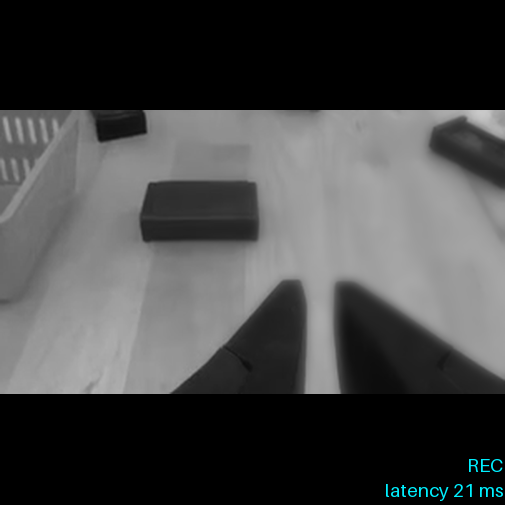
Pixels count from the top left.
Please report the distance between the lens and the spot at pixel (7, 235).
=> Approx. 217 mm.
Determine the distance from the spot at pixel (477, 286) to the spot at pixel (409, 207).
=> Approx. 68 mm.
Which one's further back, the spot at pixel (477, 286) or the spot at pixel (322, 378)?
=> The spot at pixel (477, 286).
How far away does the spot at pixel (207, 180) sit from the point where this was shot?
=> Approx. 299 mm.
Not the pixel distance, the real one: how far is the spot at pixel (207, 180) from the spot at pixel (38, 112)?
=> Approx. 98 mm.
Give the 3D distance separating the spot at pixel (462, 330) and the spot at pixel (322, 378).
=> Approx. 70 mm.
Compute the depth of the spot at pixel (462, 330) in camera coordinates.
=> Approx. 243 mm.
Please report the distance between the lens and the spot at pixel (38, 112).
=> Approx. 290 mm.
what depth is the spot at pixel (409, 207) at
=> Approx. 311 mm.
